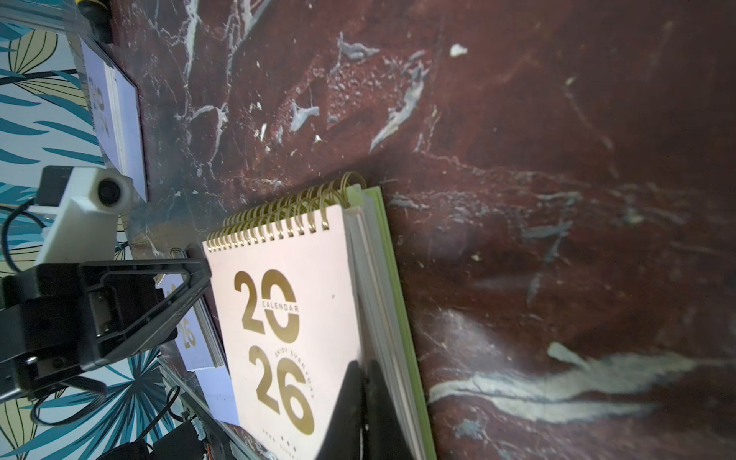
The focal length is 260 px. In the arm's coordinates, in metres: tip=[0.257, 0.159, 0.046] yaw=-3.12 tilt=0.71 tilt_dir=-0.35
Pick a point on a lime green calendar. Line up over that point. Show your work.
Lime green calendar: at (398, 318)
Spot straight below the gripper: (389, 348)
Error right in the image ~ -0.002 m
Error up in the image ~ 0.007 m
Image right, in the arm's axes = (cos(yaw), sin(yaw)) = (cos(-3.12), sin(-3.12)) = (-1.000, -0.022)
Image up, in the arm's axes = (-sin(yaw), cos(yaw)) = (0.022, -1.000)
Move = error right * image right + error up * image up = -0.002 * (-1.000, -0.022) + 0.007 * (0.022, -1.000) = (0.002, -0.007) m
Target = tip + move = (0.257, 0.159) + (0.002, -0.007) = (0.259, 0.152) m
Length of the move = sqrt(0.002**2 + (-0.007)**2) = 0.007 m
Already lined up (within 0.02 m)? 0.007 < 0.02, so yes
